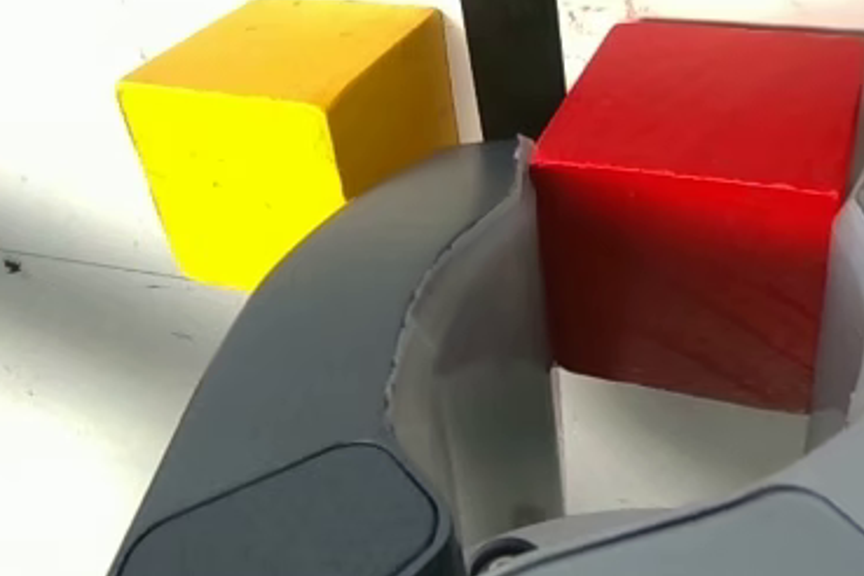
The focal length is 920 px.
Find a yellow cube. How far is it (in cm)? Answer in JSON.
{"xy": [293, 104], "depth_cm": 13.6}
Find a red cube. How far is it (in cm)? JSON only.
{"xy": [689, 169], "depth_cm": 10.8}
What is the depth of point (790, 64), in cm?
12.8
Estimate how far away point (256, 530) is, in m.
0.070
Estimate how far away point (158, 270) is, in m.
0.236
